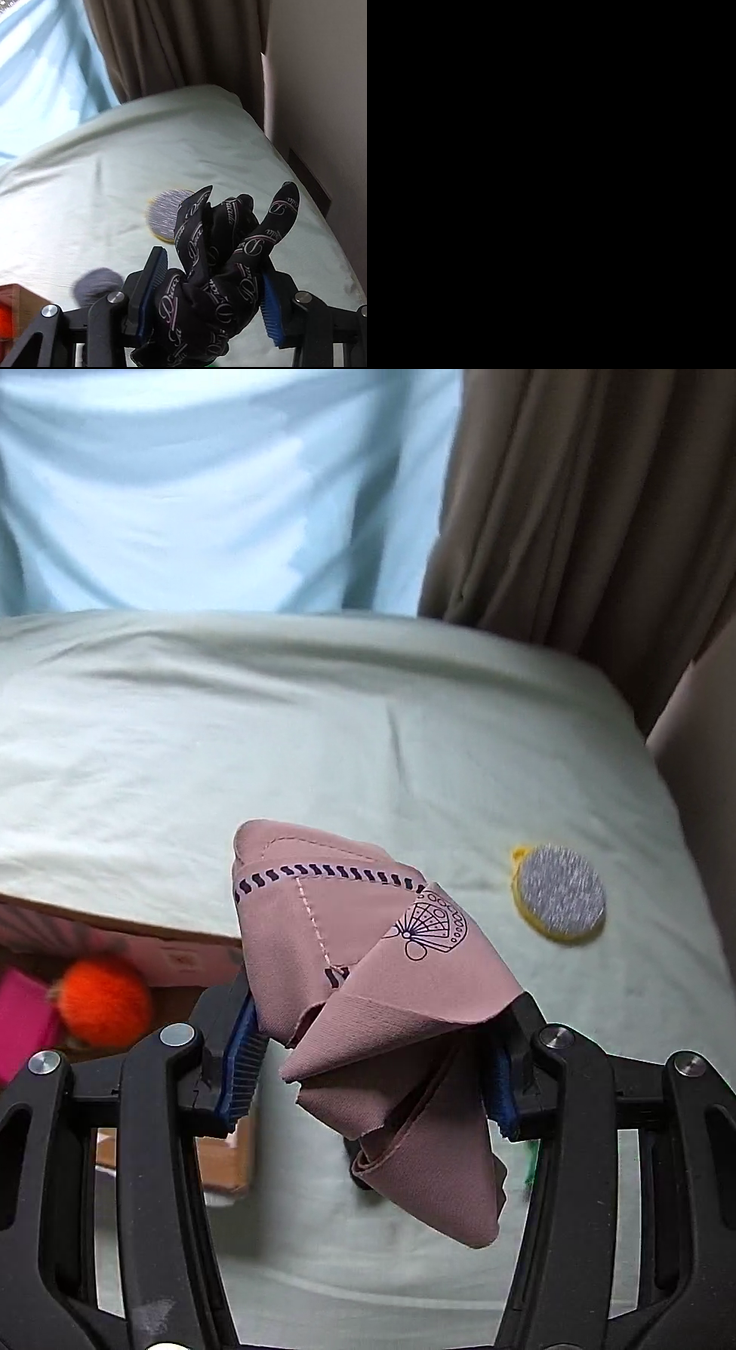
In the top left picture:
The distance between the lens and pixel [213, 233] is 0.109 m.
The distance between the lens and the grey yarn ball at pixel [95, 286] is 0.275 m.
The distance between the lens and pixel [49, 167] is 0.619 m.
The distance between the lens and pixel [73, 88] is 0.844 m.
